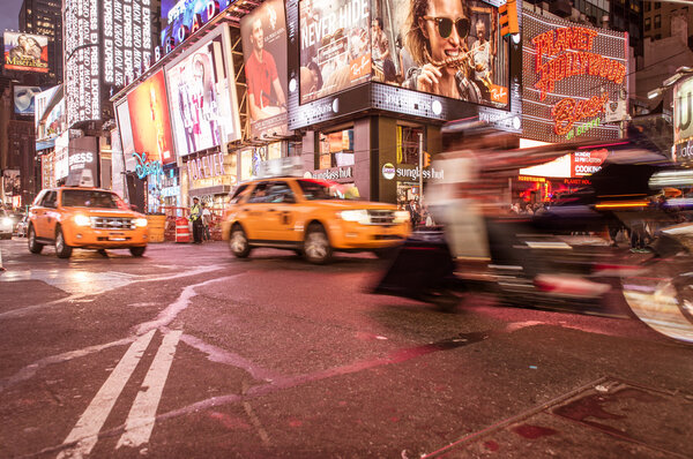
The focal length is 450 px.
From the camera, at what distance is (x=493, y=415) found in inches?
94.8

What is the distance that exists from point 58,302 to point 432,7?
27.0 metres

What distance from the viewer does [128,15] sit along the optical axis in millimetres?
64062

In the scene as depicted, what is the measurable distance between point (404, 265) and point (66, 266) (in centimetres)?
798

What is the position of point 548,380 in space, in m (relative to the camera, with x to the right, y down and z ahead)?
(1.32, 0.99, 2.93)

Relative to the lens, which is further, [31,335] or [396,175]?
[396,175]

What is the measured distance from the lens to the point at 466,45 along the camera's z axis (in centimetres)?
2859

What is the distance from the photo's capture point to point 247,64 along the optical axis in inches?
1336

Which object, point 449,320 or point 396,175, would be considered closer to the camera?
point 449,320

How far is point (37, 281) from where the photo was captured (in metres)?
7.36

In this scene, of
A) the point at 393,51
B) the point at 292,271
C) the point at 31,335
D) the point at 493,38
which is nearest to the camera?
the point at 31,335

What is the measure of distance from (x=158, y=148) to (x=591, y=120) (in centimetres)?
4306

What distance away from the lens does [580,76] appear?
127ft

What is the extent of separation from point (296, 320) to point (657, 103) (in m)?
52.4

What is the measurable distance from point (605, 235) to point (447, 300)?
5.65ft

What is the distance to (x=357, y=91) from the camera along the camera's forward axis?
82.0 ft

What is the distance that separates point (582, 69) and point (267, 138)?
26599 mm

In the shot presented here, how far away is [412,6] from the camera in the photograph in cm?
2578

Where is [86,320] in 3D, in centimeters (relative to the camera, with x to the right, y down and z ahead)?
(-273, 95, 470)

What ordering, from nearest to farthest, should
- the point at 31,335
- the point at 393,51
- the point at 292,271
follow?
1. the point at 31,335
2. the point at 292,271
3. the point at 393,51

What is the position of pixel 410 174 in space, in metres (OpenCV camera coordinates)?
(3.93, -3.36, 27.44)

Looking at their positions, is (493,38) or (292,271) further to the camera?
(493,38)

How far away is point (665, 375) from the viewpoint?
2994 mm
